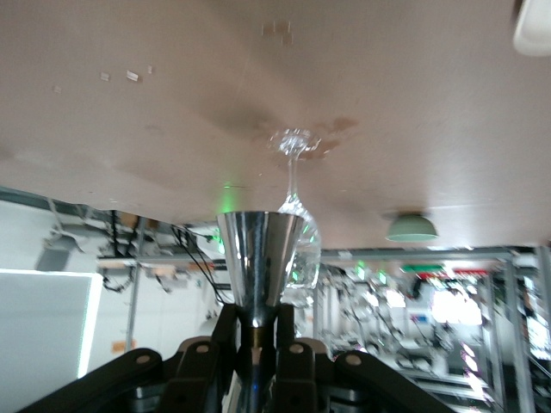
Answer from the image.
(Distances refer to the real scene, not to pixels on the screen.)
The point at x=387, y=373 lies at a distance from the point at x=377, y=23 of about 24.5 centimeters.
The point at x=54, y=124 is at a depth of 42.5 centimeters.
In the comparison between the point at x=387, y=373 and the point at x=325, y=225, the closer to the camera is the point at x=387, y=373.
